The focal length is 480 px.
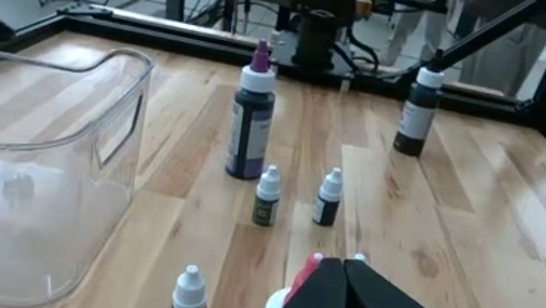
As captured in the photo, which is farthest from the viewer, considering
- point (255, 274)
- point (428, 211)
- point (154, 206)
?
point (428, 211)

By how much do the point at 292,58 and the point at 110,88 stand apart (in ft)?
0.895

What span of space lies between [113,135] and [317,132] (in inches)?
12.09

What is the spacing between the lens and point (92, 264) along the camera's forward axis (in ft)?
1.006

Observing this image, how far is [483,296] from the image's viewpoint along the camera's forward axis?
0.335m

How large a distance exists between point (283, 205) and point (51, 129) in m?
0.230

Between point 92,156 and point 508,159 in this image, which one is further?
point 508,159

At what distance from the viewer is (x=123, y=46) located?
2.383 feet

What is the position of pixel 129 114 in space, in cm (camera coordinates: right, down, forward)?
(-8.9, -2.4, 30.9)

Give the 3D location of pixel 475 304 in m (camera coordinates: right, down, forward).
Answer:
(0.146, 0.108, 0.326)

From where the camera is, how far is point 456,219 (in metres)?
0.430

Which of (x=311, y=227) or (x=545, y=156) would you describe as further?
(x=545, y=156)

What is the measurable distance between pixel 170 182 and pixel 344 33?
1.524ft

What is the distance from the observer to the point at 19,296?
27.3cm

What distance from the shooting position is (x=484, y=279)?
354mm

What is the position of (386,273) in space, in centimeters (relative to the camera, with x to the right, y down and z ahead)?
(8.4, 8.8, 34.3)

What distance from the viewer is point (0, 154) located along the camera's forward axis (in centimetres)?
25.6

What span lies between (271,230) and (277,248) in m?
0.022

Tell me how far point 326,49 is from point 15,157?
1.754 ft

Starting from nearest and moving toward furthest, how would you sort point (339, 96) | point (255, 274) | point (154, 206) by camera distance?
point (255, 274), point (154, 206), point (339, 96)

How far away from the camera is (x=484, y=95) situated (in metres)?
0.743

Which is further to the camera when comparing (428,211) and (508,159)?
(508,159)

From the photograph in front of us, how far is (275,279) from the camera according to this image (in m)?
0.319
